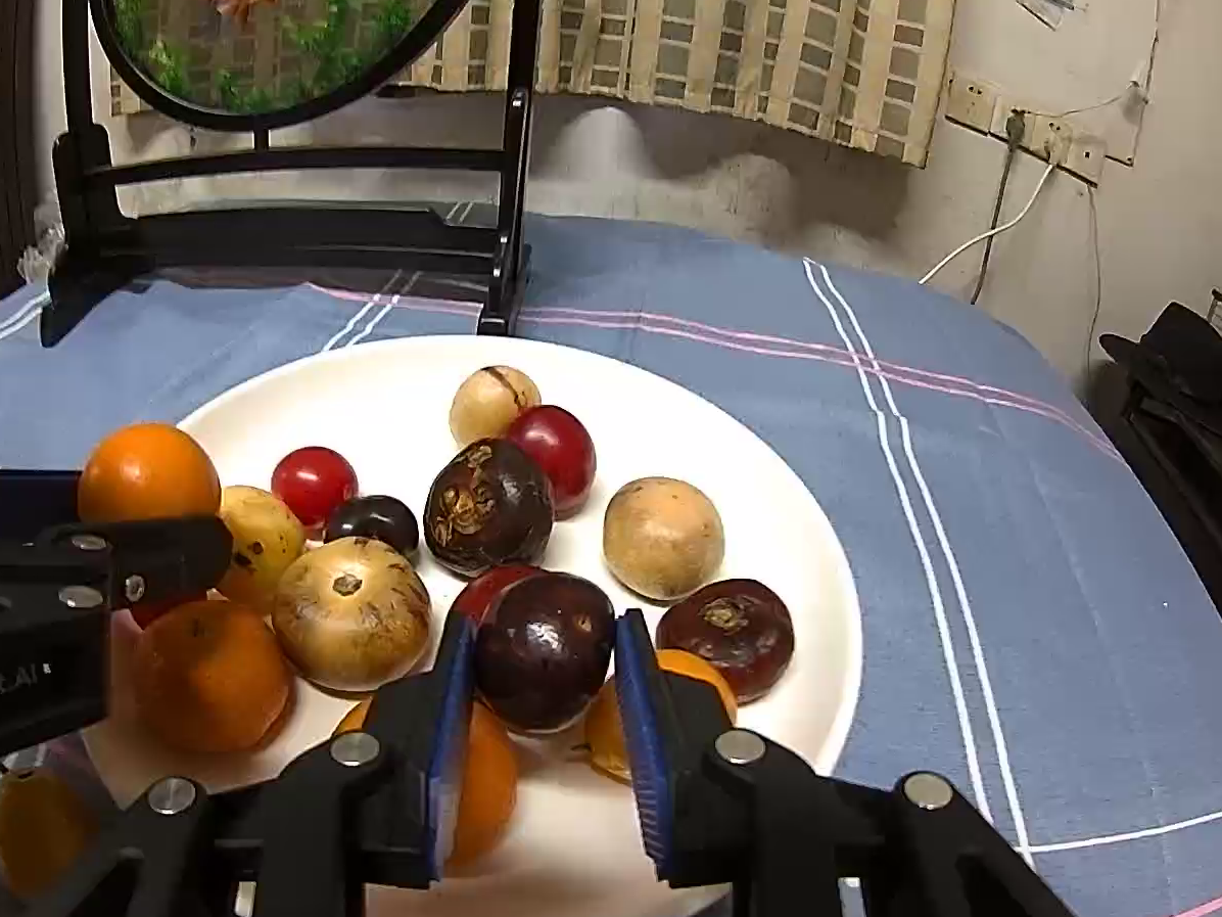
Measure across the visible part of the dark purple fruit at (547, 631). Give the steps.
Real span ≈ 3.1 cm
Endpoints: (522, 732), (562, 573)
Apparent span = sqrt((562 - 522)^2 + (732 - 573)^2) = 164 px
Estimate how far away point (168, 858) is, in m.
0.050
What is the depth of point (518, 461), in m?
0.203
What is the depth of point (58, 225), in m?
1.054
